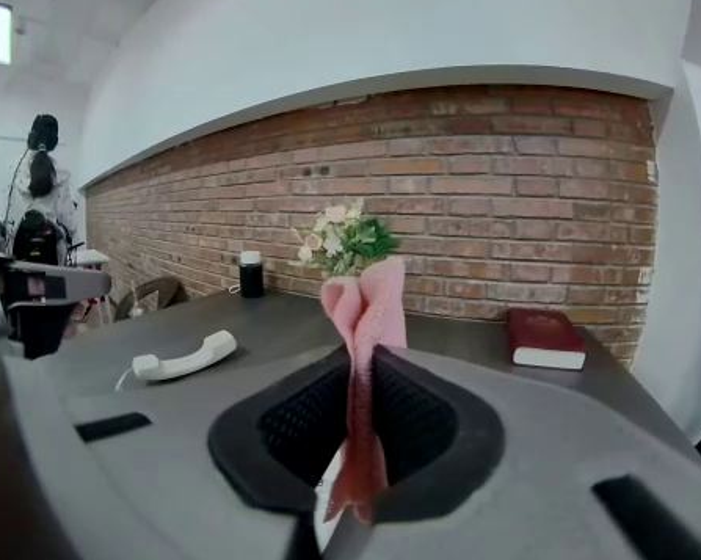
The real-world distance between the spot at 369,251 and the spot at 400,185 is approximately 24.7 cm.
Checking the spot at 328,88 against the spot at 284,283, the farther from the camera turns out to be the spot at 284,283.
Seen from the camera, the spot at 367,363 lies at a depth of 10.9 cm.
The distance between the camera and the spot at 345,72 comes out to 48.4 cm.
